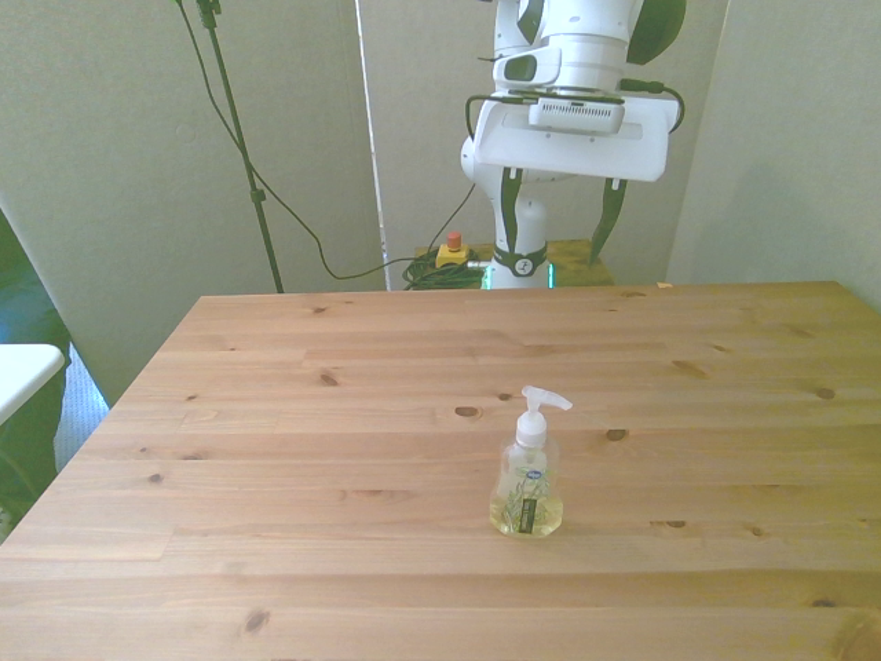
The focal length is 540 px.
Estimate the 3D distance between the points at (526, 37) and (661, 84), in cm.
16.5
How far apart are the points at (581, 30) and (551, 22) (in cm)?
3.7
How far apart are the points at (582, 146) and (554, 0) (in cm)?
13.7
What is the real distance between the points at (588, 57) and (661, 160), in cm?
12.6
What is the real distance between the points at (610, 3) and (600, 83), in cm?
6.7
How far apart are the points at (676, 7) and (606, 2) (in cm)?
13.0
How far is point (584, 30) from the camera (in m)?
0.50
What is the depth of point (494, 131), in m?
0.57
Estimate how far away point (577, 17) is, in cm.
50.2
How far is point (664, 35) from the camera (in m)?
0.58
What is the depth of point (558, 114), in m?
0.55
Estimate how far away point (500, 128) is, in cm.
56.5
